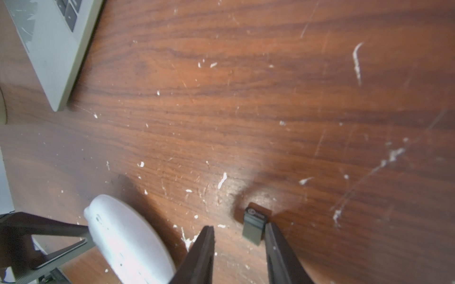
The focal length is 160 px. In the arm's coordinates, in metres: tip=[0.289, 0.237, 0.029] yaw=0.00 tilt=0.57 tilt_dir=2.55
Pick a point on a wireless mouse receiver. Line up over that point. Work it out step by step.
Wireless mouse receiver: at (255, 224)
Going straight down, the gripper lands at: (241, 224)
Error right in the image ~ 0.011 m
Error up in the image ~ 0.004 m
Image right, in the arm's axes = (cos(yaw), sin(yaw)) = (cos(0.00), sin(0.00)) = (1.000, 0.000)
Image up, in the arm's axes = (-sin(yaw), cos(yaw)) = (0.000, 1.000)
Move = error right * image right + error up * image up = 0.011 * (1.000, 0.000) + 0.004 * (0.000, 1.000) = (0.011, 0.004) m
New position = tip + move = (0.289, 0.237) + (0.011, 0.004) = (0.300, 0.241) m
Distance to move = sqrt(0.011**2 + 0.004**2) = 0.012 m
Lined up already (within 0.02 m)? 0.012 < 0.02, so yes
